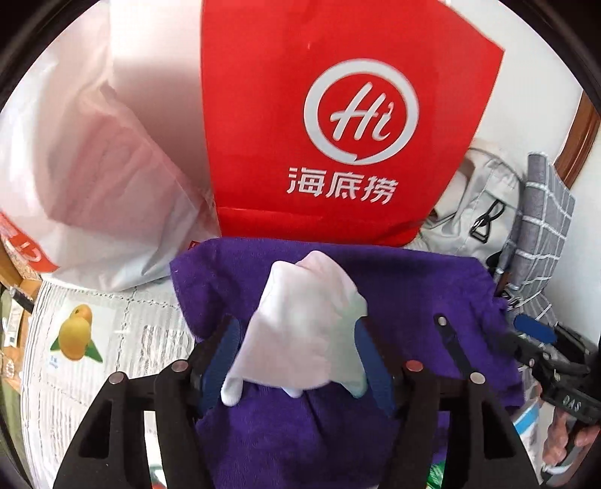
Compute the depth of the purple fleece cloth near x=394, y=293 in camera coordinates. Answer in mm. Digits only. 232
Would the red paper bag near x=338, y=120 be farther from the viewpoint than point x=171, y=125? no
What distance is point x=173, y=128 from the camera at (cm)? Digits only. 21.4
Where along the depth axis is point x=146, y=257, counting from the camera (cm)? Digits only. 17.1
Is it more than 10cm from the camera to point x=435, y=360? yes
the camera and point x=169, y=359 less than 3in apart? no
